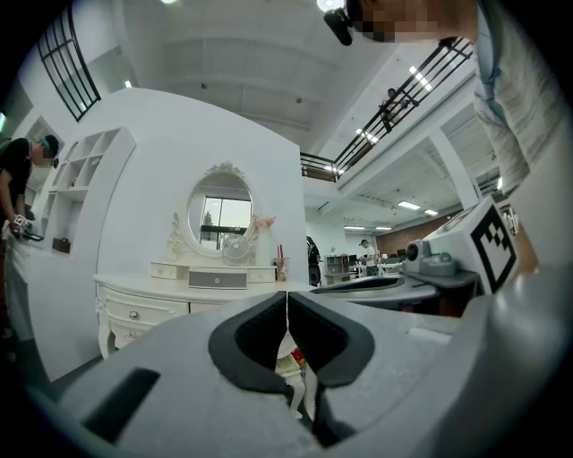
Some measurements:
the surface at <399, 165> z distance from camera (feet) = 6
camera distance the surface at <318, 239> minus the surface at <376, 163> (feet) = 6
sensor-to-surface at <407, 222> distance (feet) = 14
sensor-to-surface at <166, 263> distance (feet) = 2
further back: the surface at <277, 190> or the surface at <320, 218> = surface at <320, 218>
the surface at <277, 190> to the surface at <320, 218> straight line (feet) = 11
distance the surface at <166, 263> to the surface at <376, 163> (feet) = 10
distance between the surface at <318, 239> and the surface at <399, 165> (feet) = 9
